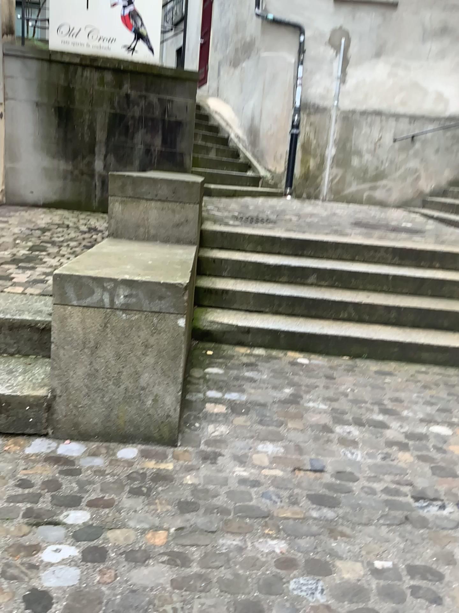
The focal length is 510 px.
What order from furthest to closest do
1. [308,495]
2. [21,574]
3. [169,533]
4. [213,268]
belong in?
1. [213,268]
2. [308,495]
3. [169,533]
4. [21,574]

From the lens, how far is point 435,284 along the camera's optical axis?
143 inches

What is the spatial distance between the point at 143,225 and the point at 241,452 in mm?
1364

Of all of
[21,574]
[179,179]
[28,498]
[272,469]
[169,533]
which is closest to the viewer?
[21,574]

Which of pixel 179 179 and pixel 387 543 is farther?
pixel 179 179

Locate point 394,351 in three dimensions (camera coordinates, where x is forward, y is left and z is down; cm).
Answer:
(317, -104, 33)

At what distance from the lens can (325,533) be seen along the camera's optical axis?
1569mm

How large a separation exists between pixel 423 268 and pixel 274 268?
113 cm

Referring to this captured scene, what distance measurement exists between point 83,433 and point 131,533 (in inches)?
23.1

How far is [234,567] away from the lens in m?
1.41

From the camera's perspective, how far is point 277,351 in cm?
307

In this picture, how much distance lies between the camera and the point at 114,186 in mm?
2787

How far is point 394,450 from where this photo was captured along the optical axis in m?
2.09

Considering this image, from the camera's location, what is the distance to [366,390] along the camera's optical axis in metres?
2.63

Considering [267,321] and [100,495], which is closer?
[100,495]

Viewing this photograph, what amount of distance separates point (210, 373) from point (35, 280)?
3.52 feet

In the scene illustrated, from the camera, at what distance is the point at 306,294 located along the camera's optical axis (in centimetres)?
350

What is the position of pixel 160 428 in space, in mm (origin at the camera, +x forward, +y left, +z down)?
(1995, 269, 505)

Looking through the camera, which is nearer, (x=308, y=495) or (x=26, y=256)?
(x=308, y=495)

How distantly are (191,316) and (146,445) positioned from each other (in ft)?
4.63

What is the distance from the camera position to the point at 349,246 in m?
3.92

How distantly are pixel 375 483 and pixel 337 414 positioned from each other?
20.7 inches

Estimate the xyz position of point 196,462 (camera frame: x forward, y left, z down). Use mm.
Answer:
(1894, 121, 604)
